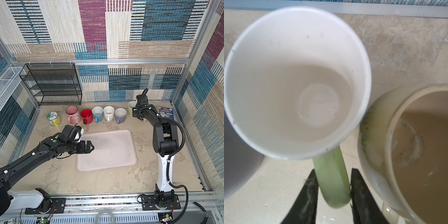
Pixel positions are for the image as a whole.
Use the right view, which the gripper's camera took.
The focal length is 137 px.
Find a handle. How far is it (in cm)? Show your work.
Location: (333, 191)
Opposite edges: (318, 182), (347, 174)
Apparent size = √((347 - 318)² + (182 - 174)²) = 30 px
Actual size ≈ 1.9 cm
Depth = focal length × actual size / apparent size = 137 × 1.9 / 30 = 8.7 cm
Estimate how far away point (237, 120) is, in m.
0.074
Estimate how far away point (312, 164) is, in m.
0.165
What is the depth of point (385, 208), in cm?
15.8
